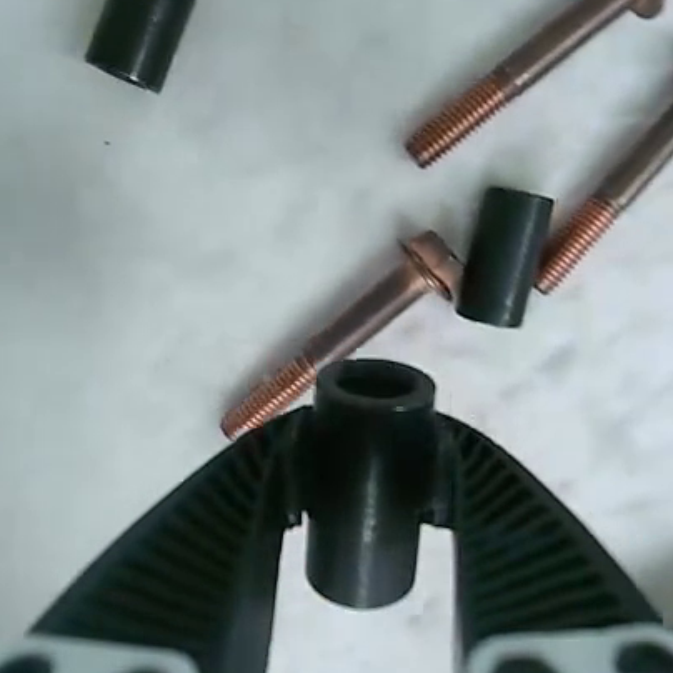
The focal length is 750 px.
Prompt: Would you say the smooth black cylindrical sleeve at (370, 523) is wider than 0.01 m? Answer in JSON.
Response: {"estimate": true}

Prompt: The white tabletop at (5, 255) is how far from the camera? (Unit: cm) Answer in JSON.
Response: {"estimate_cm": 18.3}

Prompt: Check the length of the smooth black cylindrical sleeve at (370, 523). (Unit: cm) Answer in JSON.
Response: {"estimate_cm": 4.2}

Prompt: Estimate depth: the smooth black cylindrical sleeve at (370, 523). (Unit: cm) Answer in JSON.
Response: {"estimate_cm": 12.2}

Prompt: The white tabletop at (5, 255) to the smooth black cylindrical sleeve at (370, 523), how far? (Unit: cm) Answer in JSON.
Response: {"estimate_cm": 11.9}

